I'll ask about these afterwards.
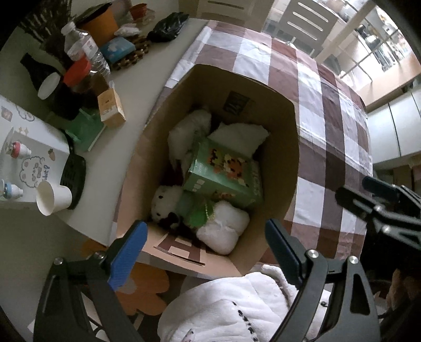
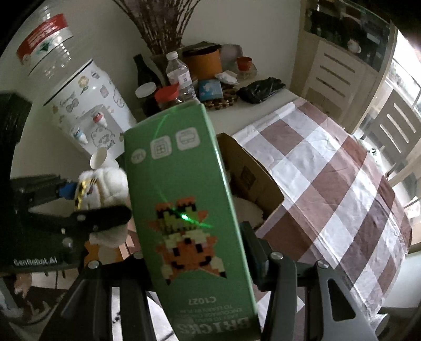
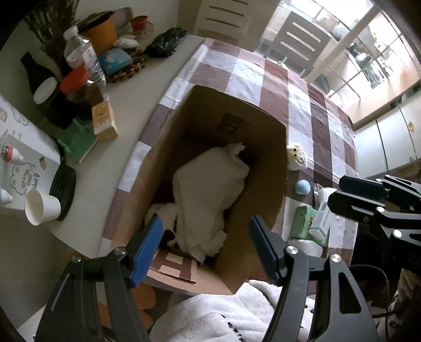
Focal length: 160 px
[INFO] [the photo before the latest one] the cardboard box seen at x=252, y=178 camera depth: 250 millimetres.
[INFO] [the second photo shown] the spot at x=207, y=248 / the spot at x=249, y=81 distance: 662 millimetres.
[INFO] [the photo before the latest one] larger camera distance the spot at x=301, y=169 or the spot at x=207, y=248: The spot at x=301, y=169.
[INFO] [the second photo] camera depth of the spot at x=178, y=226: 67 millimetres.
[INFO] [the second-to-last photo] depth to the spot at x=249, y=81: 540 millimetres.
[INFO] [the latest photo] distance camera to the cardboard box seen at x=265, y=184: 224 millimetres.
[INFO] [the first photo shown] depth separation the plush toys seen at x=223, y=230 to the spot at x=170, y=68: 138 millimetres.
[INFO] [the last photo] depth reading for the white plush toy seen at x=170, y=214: 258 millimetres.
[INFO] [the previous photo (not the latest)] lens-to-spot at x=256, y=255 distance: 76 millimetres.
